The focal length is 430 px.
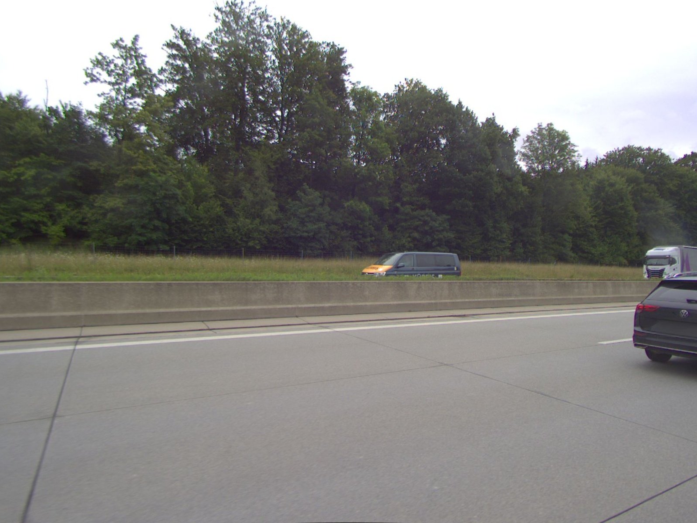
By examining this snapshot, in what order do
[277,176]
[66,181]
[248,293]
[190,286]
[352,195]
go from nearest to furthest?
[190,286] → [248,293] → [66,181] → [352,195] → [277,176]

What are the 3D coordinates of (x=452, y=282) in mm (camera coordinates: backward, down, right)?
(-14577, 676, 3553)

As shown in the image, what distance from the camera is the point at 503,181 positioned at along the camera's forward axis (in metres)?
64.7

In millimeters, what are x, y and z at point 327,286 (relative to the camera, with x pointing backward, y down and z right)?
(-12194, 683, -588)

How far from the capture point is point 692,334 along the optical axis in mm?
4413

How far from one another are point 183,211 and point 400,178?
30.3 meters

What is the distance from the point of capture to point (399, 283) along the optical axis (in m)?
13.4

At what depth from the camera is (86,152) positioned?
45.0 metres

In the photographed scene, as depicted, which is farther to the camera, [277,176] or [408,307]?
[277,176]

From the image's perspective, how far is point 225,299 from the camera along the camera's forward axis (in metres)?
10.7

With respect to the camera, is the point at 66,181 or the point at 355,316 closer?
the point at 355,316

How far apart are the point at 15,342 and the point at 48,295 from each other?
75.1 inches

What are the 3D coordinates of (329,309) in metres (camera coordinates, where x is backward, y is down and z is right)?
(-12.06, 1.29, -0.51)

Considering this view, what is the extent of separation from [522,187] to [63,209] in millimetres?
58792

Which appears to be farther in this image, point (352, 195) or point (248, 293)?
point (352, 195)

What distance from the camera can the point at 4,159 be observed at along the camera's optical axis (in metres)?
41.0

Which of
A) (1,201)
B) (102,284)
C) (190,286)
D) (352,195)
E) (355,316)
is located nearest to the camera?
(102,284)

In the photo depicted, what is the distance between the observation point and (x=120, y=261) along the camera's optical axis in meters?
28.5

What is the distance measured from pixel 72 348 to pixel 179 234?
3907 cm

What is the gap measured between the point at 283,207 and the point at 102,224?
2116 centimetres

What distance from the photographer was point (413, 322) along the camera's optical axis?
1085 cm

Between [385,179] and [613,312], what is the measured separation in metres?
53.2

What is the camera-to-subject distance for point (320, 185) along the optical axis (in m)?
60.1
